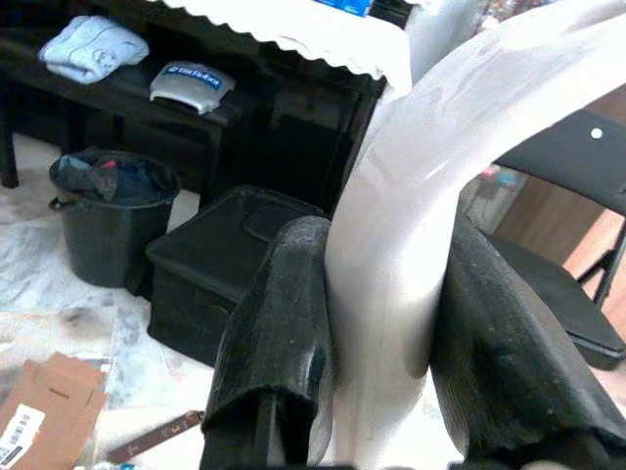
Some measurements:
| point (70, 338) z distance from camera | 0.866 meters |
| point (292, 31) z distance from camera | 0.926 meters |
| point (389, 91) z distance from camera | 0.954 meters |
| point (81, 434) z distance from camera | 0.678 meters |
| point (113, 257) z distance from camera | 0.942 meters |
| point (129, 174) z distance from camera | 0.953 meters |
